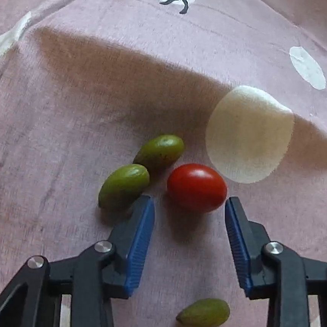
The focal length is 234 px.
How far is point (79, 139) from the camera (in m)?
0.117
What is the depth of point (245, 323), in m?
0.111
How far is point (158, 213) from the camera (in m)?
0.124
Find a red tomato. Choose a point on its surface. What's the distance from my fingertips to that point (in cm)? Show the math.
Where the fingertips would meet: pixel (192, 205), depth ≈ 13.1 cm
Red tomato: pixel (197, 188), depth ≈ 11.7 cm
Ahead = object depth - fingertip depth = 11.7 - 13.1 = -1.4 cm
Right of the fingertips ≈ 0.2 cm
Down from the fingertips ≈ -1.3 cm
Distance = √(ahead² + right² + down²) = √((-1.4)² + 0.2² + (-1.3)²) = 1.9 cm
